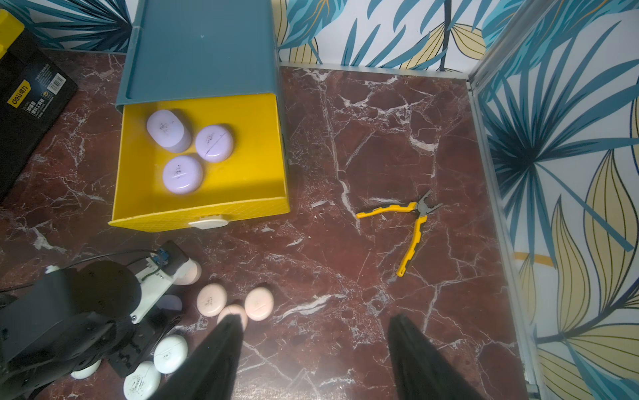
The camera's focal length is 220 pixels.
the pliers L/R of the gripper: right
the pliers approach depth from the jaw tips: 0.328 metres
